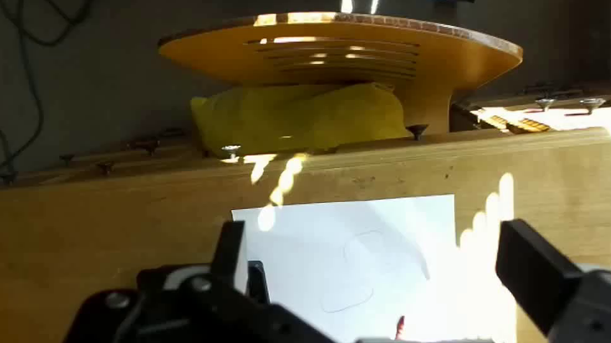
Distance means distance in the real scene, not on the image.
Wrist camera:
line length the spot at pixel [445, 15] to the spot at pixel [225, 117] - 0.596 m
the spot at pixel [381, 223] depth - 0.583 m
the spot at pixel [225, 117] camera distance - 0.831 m
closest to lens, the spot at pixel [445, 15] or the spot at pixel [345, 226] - The spot at pixel [345, 226]
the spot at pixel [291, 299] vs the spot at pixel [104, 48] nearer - The spot at pixel [291, 299]
